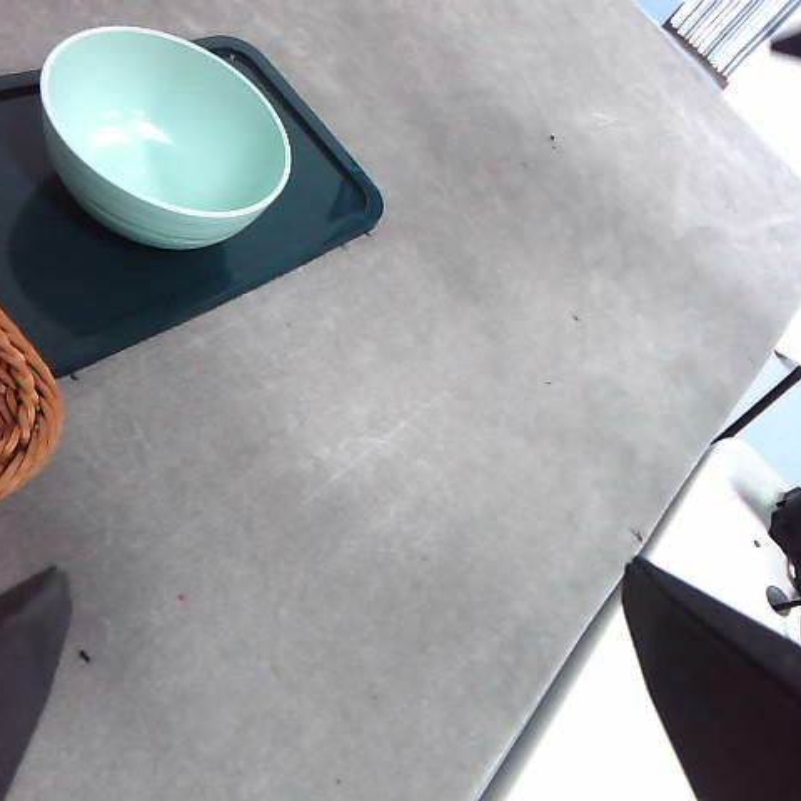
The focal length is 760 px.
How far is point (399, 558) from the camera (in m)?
0.37
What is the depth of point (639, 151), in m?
0.71
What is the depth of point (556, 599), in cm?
40.4
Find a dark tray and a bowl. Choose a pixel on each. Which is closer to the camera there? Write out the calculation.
Dark tray: pixel (87, 292), depth ~ 36.4 cm
Bowl: pixel (167, 146), depth ~ 43.1 cm
Depths: 36.4 < 43.1
Closer to the camera: dark tray
